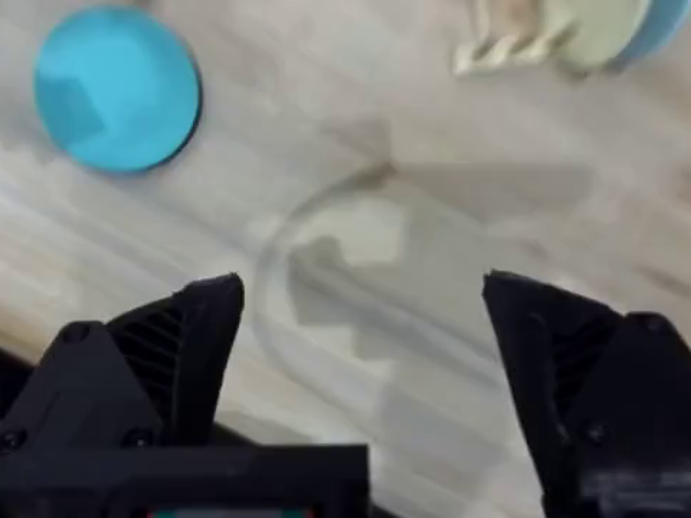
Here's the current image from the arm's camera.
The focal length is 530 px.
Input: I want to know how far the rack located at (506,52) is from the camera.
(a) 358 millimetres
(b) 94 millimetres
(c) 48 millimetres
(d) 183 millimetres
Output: (a)
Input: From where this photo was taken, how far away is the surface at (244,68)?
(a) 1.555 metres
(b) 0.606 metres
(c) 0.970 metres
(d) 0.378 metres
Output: (d)
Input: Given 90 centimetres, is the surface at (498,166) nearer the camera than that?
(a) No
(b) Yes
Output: (b)
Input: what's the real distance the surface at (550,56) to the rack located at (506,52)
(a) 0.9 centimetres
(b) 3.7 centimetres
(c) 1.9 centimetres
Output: (b)
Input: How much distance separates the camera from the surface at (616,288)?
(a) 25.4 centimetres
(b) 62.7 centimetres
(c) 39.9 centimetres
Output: (c)
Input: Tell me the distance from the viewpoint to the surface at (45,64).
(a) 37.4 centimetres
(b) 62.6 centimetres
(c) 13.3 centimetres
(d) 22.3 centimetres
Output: (a)
